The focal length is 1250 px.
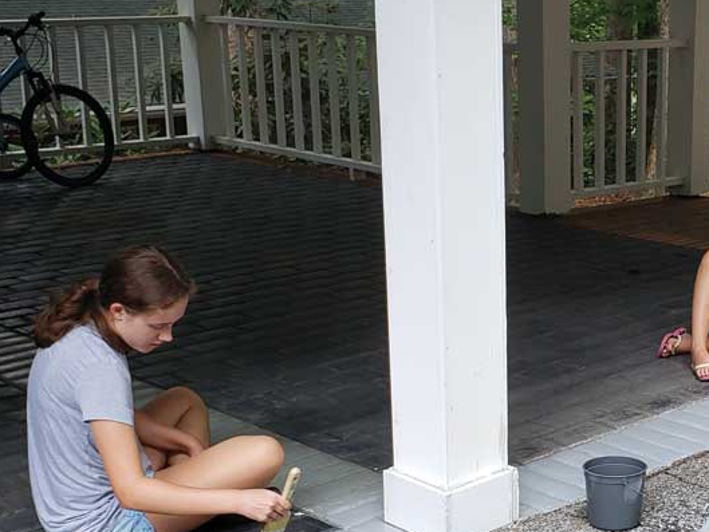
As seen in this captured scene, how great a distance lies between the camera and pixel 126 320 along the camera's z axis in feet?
9.65

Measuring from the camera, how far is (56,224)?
7435 mm

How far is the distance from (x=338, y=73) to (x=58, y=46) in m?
5.95

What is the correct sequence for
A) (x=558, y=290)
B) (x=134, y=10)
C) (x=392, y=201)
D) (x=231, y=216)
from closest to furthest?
(x=392, y=201) < (x=558, y=290) < (x=231, y=216) < (x=134, y=10)

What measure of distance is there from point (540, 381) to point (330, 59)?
4933mm

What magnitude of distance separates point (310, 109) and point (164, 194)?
1846 mm

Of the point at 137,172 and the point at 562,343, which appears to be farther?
the point at 137,172

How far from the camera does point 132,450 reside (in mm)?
2877

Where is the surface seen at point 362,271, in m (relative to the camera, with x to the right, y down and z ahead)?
(0.04, 0.03, 6.14)

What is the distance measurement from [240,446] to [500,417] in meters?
0.66

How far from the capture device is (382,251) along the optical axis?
6.66 meters

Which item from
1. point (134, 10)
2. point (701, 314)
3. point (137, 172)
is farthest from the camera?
point (134, 10)

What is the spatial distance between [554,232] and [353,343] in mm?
2350

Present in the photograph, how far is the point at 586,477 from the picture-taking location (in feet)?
10.4

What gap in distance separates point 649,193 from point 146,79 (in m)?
4.96

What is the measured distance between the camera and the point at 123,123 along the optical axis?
12690 mm

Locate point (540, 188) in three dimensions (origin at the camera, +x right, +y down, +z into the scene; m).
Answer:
(1.10, -0.46, 7.37)

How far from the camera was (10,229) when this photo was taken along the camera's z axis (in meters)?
7.31

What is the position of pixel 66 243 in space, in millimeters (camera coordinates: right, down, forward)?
(-1546, -117, 6875)

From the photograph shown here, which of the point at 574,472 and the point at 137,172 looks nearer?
the point at 574,472

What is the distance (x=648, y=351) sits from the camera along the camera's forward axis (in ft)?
15.4

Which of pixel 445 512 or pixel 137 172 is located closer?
pixel 445 512

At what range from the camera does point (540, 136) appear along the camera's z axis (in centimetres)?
724
